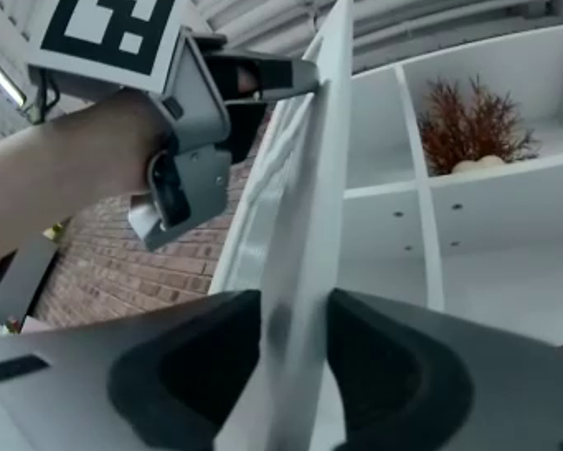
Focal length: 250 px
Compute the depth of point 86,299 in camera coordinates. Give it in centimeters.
roughly 120.2 centimeters
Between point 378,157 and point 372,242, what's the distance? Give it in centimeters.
roughly 29.8 centimeters
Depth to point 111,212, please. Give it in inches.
roughly 63.9 inches
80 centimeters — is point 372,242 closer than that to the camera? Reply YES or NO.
YES
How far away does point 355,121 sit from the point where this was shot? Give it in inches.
roughly 22.3 inches
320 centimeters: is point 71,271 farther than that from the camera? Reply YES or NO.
NO
